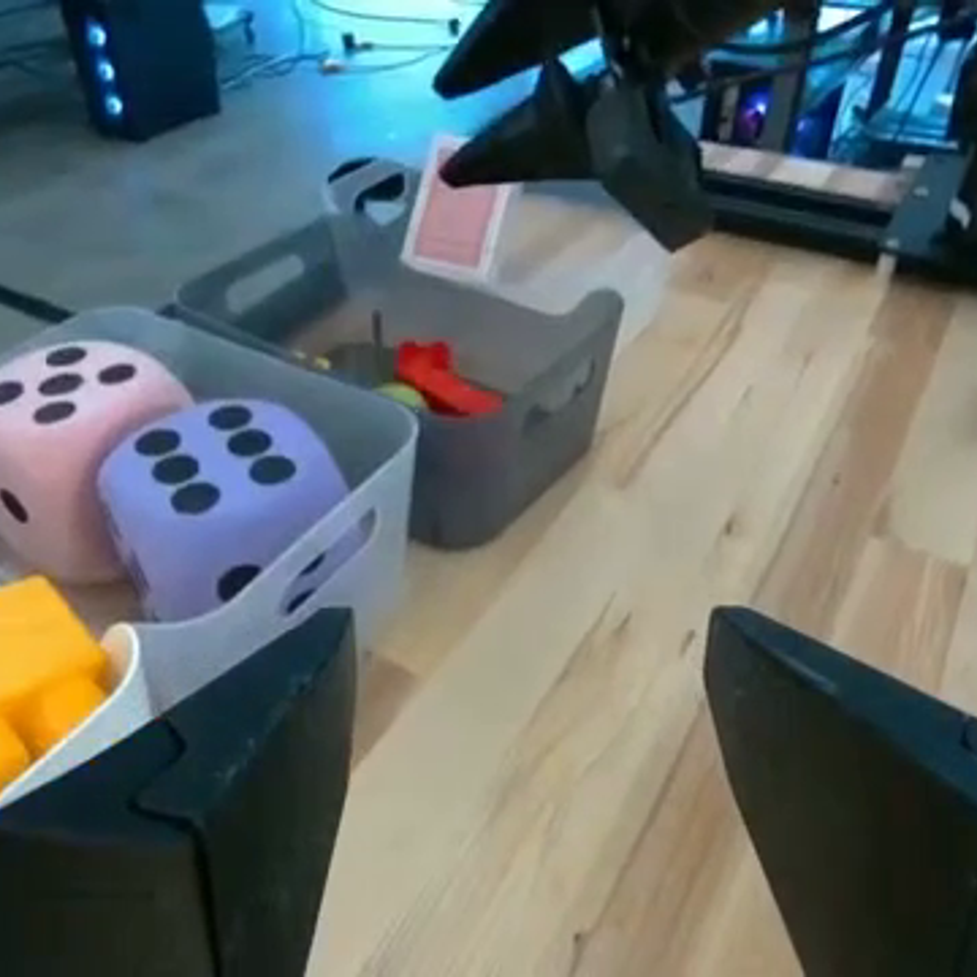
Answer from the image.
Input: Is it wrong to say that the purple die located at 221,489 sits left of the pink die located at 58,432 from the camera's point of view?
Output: Yes.
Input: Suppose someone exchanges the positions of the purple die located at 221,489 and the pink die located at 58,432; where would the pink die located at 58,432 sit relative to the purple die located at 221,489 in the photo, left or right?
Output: Right.
